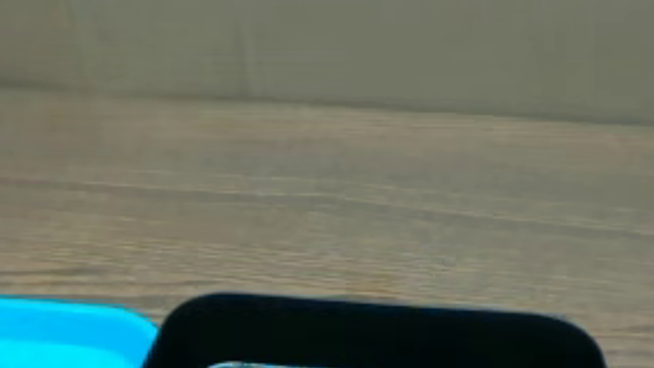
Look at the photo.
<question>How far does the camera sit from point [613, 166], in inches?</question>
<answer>around 21.6 inches</answer>
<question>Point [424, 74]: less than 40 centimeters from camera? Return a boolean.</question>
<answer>false</answer>
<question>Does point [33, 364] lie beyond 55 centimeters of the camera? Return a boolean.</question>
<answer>false</answer>
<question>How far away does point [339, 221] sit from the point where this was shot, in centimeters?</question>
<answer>around 48.6 centimeters</answer>
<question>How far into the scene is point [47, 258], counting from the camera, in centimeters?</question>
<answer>around 45.1 centimeters</answer>
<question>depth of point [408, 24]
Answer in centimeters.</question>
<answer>around 59.1 centimeters</answer>
